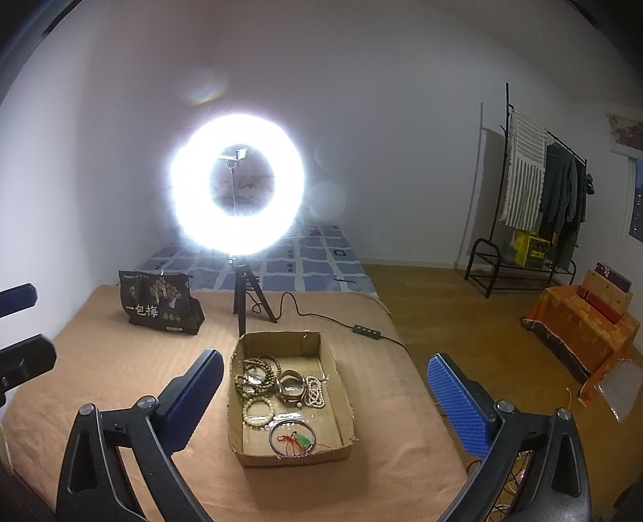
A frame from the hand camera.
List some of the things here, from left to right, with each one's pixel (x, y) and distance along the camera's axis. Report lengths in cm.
black snack bag: [158, 301], 49.6 cm
ring light: [206, 223], 46.0 cm
wooden bead bracelet: [247, 390], 39.7 cm
white bead bracelet: [265, 421], 33.6 cm
silver bangle: [285, 397], 37.9 cm
cardboard box: [307, 353], 49.6 cm
white bead bracelet: [313, 397], 40.0 cm
yellow box: [532, 250], 148.0 cm

